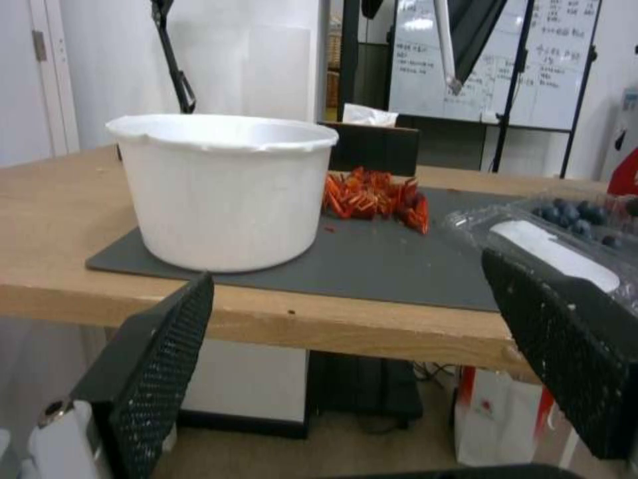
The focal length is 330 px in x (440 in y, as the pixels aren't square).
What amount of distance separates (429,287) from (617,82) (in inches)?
126.87

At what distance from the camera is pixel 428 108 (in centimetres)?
244.2

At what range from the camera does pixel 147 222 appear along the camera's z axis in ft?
0.942

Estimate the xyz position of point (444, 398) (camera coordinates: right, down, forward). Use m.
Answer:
(0.515, 0.482, 1.326)

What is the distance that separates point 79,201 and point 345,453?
97.6 cm

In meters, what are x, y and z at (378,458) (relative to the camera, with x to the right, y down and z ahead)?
(0.201, 0.549, 1.092)

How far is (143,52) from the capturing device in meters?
0.833

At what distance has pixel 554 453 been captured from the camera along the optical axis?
99.6 cm

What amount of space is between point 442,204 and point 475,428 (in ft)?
2.562

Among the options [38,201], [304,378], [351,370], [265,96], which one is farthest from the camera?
[351,370]

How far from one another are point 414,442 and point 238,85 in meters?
1.056

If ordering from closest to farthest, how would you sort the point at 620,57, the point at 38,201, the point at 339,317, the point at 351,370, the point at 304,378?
the point at 339,317 → the point at 38,201 → the point at 304,378 → the point at 351,370 → the point at 620,57

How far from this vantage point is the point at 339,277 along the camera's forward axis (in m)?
0.305

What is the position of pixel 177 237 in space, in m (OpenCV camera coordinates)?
(-0.121, -0.003, 0.276)

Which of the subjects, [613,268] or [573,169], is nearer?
[613,268]

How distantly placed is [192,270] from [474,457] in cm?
113.3

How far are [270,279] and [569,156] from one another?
3.032 metres

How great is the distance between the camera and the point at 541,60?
233.1cm

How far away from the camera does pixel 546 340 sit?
3.36 inches

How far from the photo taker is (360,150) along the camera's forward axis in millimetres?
713

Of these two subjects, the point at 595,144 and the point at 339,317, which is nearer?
the point at 339,317

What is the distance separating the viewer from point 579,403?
7.5cm

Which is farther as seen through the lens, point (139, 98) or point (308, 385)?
point (308, 385)
